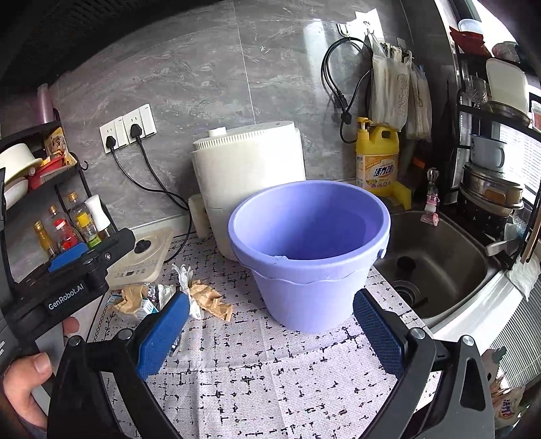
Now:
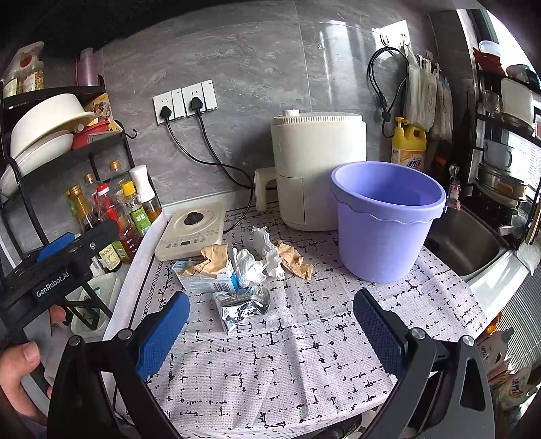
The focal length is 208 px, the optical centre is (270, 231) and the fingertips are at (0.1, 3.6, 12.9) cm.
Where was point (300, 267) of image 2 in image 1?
[219, 308]
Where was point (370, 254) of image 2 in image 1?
[283, 305]
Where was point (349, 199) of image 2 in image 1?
[238, 252]
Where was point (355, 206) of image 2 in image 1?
[244, 260]
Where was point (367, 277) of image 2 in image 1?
[289, 325]
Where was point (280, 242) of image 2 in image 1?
[194, 283]
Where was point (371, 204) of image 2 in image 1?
[258, 260]
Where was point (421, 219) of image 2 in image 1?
[326, 280]
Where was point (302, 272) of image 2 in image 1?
[221, 312]
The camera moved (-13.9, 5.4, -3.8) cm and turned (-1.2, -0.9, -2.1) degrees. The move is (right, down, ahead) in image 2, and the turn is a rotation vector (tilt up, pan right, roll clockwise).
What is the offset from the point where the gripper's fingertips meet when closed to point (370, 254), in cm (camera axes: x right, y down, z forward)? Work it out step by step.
Match in image 1: (283, 305)
Lens distortion: too large to triangulate
Depth by eye ≈ 28.5 cm
Right of the camera ≈ 15.0 cm
Down from the camera ≈ 3.4 cm
From the fingertips = (right, down, depth) - fingertips = (15.0, 3.4, 28.5) - (0.1, 3.6, 12.9) = (14.9, -0.2, 15.6) cm
If I closed now, would that point be between the fingertips? no
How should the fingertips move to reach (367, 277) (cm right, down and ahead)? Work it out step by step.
Match in image 1: (289, 325)
Lens distortion: too large to triangulate
Depth by eye ≈ 31.9 cm
Right of the camera ≈ 16.5 cm
Down from the camera ≈ 7.8 cm
From the fingertips = (right, down, depth) - fingertips = (16.5, 7.8, 31.9) - (0.1, 3.6, 12.9) = (16.4, 4.2, 19.0) cm
If I closed now, would that point be between the fingertips? no
